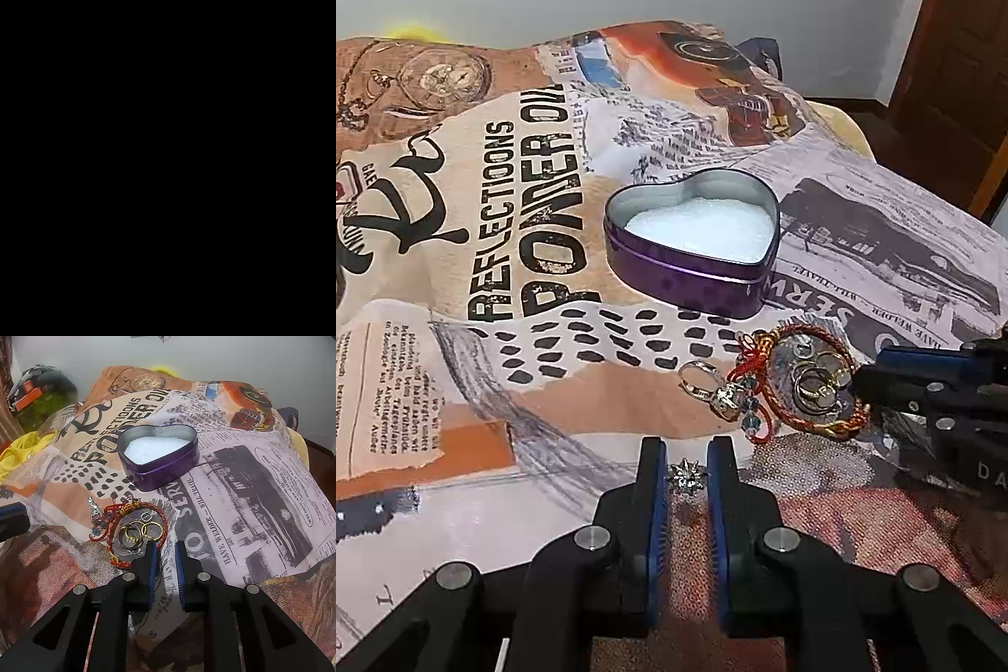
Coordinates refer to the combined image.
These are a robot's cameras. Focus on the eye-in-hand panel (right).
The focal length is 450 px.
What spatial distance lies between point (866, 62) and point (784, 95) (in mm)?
1749

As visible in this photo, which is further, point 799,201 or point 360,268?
point 799,201

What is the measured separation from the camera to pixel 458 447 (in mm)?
141

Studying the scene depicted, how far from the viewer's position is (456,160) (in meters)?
0.295

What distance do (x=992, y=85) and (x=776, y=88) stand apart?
1.519m

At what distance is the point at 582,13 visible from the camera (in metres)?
1.133

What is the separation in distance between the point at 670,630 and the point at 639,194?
0.228 m

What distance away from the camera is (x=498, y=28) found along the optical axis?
106.0 cm

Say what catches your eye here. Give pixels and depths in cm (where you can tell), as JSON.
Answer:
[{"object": "purple heart-shaped tin", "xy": [692, 248]}, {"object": "wooden door", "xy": [998, 13], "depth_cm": 109.5}]

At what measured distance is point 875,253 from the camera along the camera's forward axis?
0.883 ft

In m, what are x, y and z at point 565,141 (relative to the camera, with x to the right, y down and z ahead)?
(-0.085, -0.152, 0.325)

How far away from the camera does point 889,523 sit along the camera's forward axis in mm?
151

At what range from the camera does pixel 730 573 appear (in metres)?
0.075

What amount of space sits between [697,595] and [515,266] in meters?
0.185

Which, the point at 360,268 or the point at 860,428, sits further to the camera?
the point at 360,268

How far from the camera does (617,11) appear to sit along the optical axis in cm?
117.9

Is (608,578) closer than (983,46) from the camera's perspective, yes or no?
Yes

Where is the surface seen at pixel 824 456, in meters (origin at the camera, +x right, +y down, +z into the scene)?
(0.064, 0.051, 0.178)
